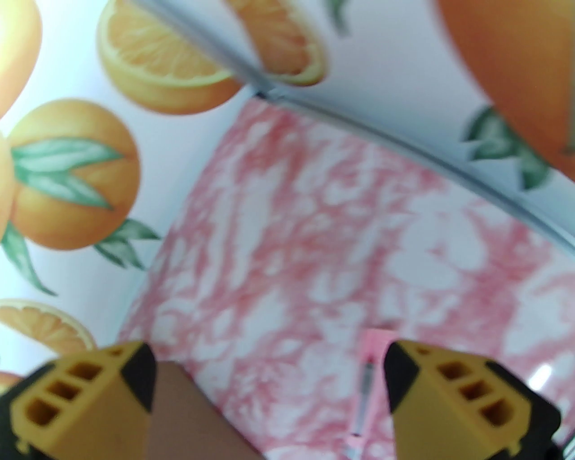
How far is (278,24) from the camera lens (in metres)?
0.28

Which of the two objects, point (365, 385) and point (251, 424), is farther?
point (251, 424)

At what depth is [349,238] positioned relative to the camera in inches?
12.82

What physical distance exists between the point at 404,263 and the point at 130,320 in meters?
0.54

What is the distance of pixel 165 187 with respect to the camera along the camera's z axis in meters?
0.52

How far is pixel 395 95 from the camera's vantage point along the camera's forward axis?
0.29 m

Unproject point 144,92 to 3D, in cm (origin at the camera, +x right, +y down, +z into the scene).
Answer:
(-19.8, -19.6, 41.2)

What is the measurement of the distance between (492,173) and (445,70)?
0.16 m

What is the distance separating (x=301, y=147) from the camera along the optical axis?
40.5 cm

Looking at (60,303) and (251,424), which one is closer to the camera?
(251,424)

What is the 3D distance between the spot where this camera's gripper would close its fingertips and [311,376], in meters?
0.25

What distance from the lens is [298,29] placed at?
0.28 m

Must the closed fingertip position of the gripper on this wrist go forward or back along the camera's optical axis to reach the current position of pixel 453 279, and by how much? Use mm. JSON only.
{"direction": "forward", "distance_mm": 154}

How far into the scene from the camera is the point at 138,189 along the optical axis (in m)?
0.49

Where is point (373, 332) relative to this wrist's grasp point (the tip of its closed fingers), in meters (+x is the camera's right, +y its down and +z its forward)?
(0.105, 0.071, 0.187)

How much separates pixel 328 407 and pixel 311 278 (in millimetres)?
156

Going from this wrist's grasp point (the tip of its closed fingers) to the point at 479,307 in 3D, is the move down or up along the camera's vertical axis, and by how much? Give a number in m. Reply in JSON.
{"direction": "down", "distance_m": 0.038}

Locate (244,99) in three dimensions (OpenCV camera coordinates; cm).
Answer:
(-4.7, -21.6, 52.9)

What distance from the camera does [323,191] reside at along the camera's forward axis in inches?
14.34

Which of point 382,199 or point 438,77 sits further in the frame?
point 382,199

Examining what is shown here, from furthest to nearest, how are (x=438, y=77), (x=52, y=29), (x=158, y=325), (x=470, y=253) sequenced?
(x=158, y=325) > (x=52, y=29) > (x=470, y=253) > (x=438, y=77)

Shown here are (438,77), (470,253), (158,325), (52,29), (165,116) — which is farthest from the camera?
(158,325)

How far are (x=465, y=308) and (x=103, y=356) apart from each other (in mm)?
287

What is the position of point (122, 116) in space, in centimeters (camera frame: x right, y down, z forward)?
(-23.2, -15.7, 41.0)

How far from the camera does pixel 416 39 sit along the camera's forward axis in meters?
0.18

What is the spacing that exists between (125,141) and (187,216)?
17.2 centimetres

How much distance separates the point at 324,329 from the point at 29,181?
0.48m
